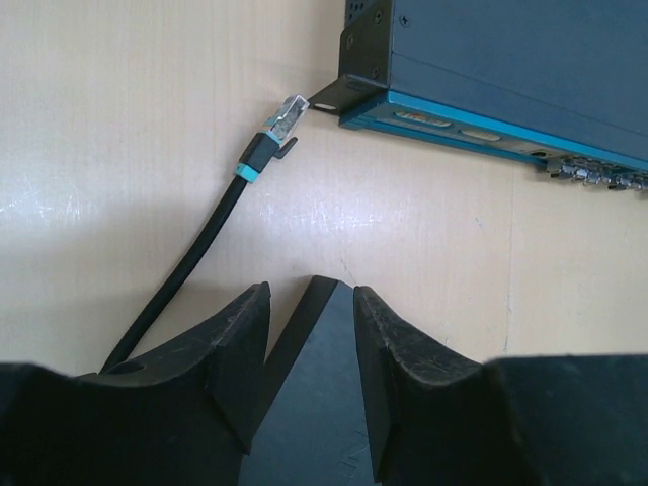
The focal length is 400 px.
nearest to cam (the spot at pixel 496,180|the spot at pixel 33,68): The spot at pixel 33,68
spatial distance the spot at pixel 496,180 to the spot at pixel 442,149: 2 inches
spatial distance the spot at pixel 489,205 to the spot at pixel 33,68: 9 inches
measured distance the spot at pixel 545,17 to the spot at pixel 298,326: 8 inches
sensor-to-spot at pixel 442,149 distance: 9 inches
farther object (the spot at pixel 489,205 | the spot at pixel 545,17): The spot at pixel 489,205
